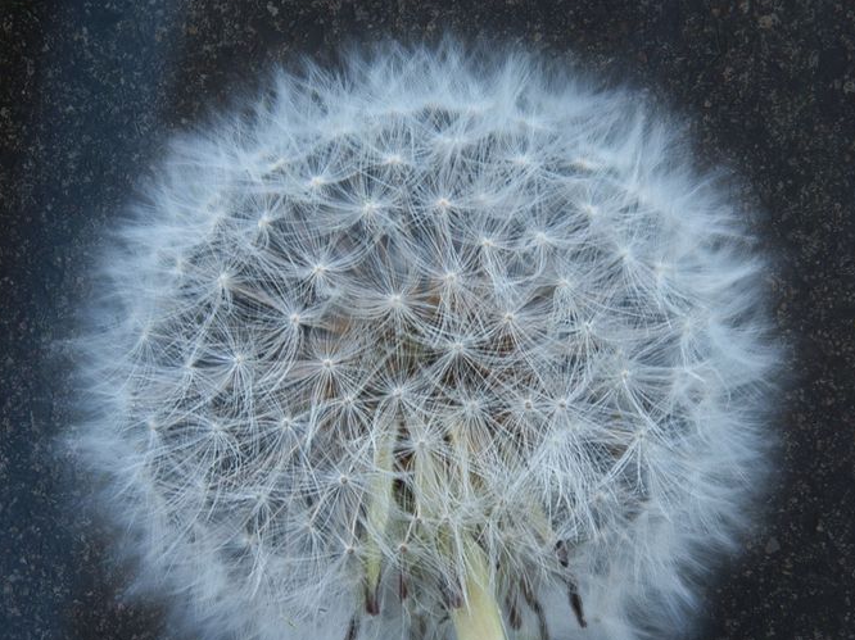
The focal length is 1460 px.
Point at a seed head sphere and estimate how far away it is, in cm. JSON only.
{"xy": [430, 377], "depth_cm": 8.6}
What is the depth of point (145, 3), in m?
0.110
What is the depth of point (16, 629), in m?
0.110
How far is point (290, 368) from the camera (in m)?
0.087
